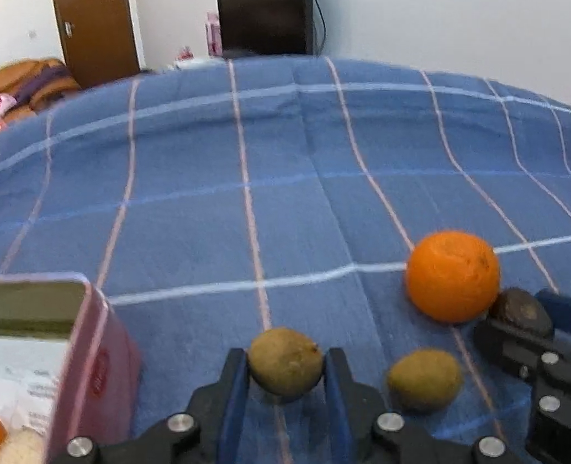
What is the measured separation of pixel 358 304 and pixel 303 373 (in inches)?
2.32

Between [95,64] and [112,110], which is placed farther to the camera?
[95,64]

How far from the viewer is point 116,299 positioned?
0.526 ft

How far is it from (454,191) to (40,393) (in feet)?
0.952

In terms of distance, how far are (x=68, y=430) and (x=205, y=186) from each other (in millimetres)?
185

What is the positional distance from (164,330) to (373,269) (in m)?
0.109

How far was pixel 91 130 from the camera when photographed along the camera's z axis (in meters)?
0.254

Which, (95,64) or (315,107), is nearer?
(315,107)

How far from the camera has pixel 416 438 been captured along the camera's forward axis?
65 millimetres

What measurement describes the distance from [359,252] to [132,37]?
438.1 cm

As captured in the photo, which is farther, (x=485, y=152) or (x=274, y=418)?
(x=485, y=152)

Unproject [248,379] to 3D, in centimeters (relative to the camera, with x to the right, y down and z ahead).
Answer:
(-1.3, 5.1, 11.0)

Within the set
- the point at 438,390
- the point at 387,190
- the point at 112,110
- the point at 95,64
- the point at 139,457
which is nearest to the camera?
the point at 139,457

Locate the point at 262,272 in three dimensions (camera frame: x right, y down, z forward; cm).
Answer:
(-1.2, 2.1, 17.2)

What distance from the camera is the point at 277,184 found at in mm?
232

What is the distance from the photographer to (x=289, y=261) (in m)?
0.178

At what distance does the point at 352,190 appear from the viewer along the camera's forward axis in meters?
0.228

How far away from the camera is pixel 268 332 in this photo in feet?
0.381

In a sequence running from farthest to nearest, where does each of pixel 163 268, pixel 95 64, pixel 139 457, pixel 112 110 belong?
pixel 95 64 > pixel 112 110 > pixel 163 268 > pixel 139 457

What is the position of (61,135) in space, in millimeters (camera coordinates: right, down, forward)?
(-205, -96, 253)

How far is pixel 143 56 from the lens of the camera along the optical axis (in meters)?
3.542

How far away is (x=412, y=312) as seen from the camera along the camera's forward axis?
5.93 inches

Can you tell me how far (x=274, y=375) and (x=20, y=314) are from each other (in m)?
0.133
